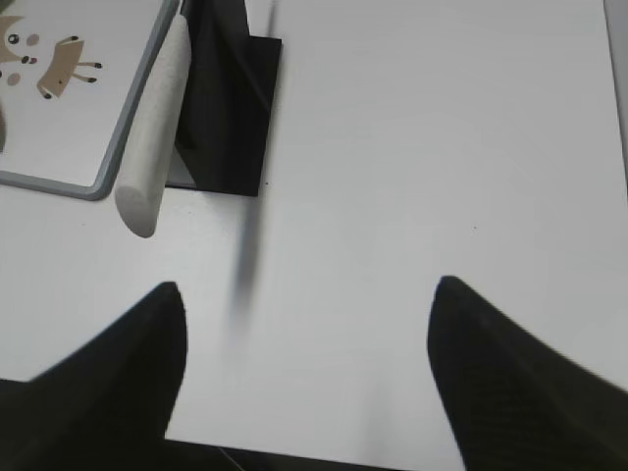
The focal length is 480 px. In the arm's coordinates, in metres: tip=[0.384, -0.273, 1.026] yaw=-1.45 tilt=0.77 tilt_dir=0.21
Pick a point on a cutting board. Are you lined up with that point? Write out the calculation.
Cutting board: pixel (77, 58)
Going straight down, the gripper lands at: (335, 365)
Gap right in the picture ≈ -0.219 m
Gap up in the picture ≈ 0.263 m
Picture right, in the arm's axes = (cos(yaw), sin(yaw)) = (cos(-1.45), sin(-1.45)) = (0.121, -0.993)
Picture up, in the arm's axes = (-sin(yaw), cos(yaw)) = (0.993, 0.121)
Move = gap right × picture right + gap up × picture up = -0.219 × (0.121, -0.993) + 0.263 × (0.993, 0.121) = (0.235, 0.249) m
New position = tip + move = (0.384, -0.273) + (0.235, 0.249) = (0.619, -0.024) m
Distance to move = √(0.235² + 0.249²) = 0.342 m
Lined up (within 0.02 m)? 0.342 ≥ 0.02, so no
